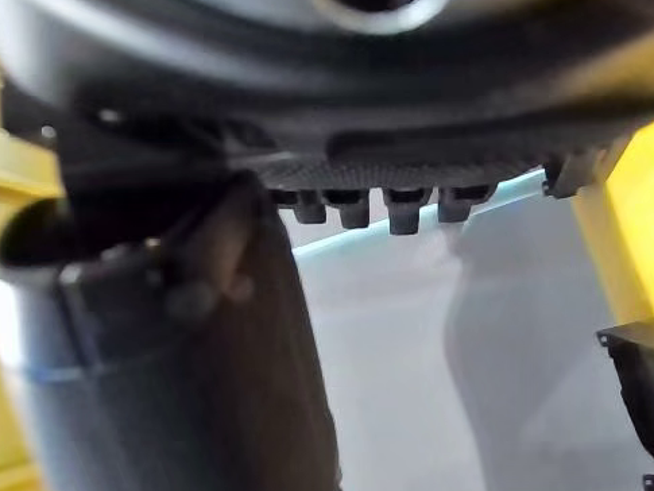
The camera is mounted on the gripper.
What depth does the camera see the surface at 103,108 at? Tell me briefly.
About 2.6 inches from the camera.
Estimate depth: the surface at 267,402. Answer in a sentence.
Its depth is about 2.9 inches.
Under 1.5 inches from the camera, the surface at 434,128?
no
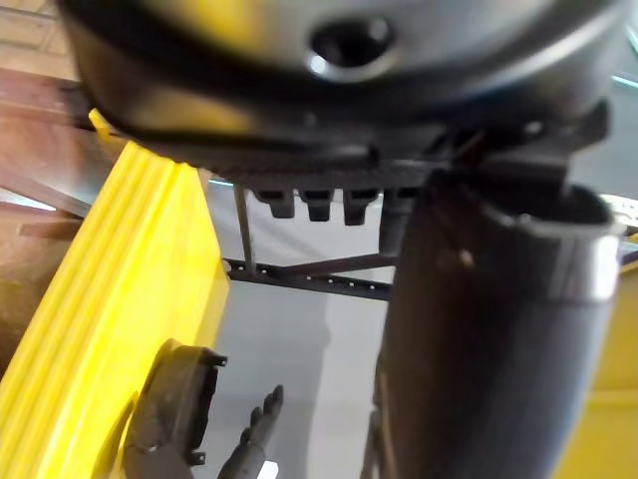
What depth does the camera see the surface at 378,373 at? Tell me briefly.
About 2.8 inches from the camera.
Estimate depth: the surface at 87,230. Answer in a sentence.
Its depth is about 10.0 inches.
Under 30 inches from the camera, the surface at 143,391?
yes
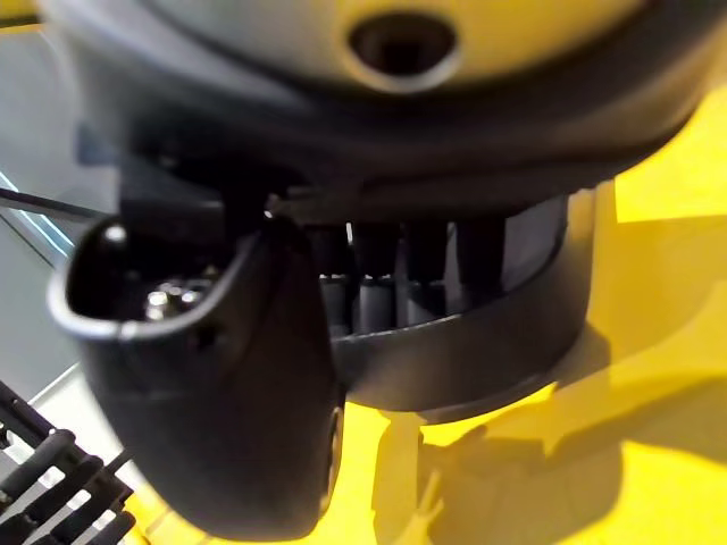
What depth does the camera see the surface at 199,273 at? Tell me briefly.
About 2.0 inches from the camera.
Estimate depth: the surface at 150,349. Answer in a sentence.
Its depth is about 1.8 inches.
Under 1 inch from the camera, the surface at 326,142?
no
